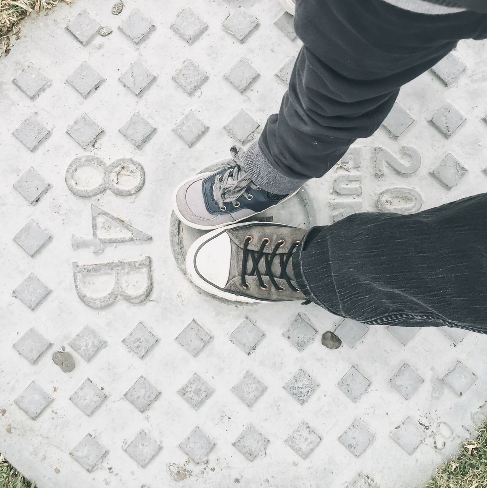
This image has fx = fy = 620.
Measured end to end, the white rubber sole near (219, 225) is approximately 16.3 centimetres.
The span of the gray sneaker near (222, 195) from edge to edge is 8.3 centimetres.
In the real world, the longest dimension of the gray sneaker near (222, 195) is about 16.3 centimetres.
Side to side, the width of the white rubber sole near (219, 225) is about 7.7 centimetres.
